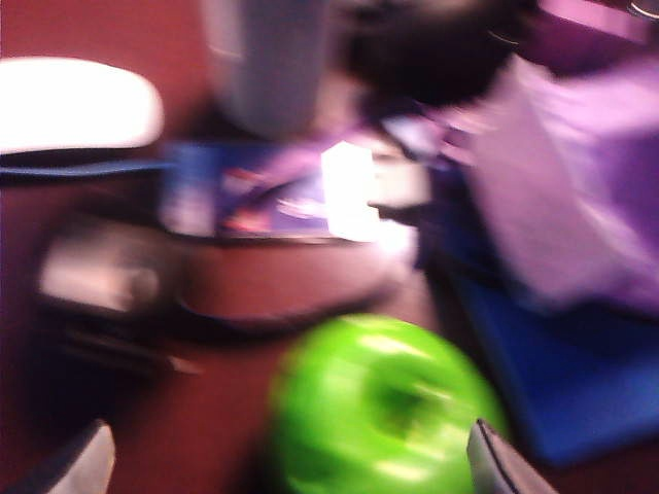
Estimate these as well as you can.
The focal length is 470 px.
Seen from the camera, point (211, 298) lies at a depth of 0.230 m.
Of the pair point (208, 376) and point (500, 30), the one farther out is point (500, 30).
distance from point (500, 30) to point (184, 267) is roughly 0.223 m
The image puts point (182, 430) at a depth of 0.203 m.
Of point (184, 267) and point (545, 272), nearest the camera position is point (545, 272).
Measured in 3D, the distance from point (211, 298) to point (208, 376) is 0.037 m.
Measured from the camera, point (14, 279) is 0.222 m away.
